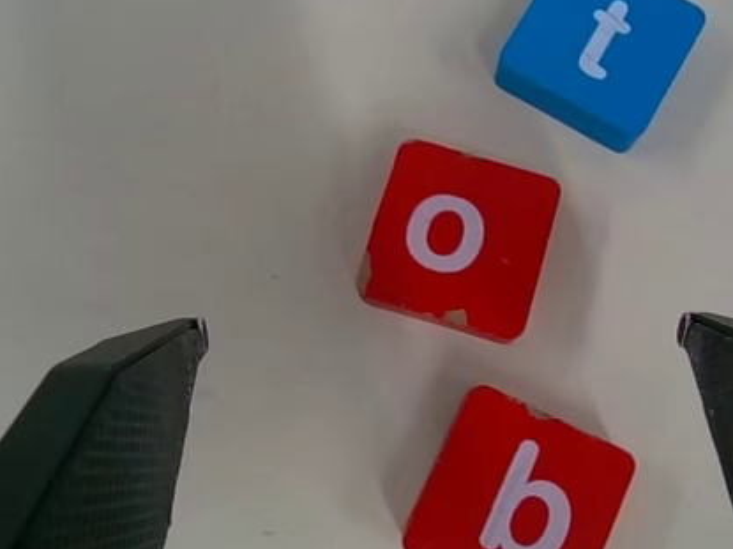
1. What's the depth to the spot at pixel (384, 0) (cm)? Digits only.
14.5
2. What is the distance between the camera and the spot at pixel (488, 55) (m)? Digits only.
0.139
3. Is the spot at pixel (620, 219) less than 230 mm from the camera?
yes
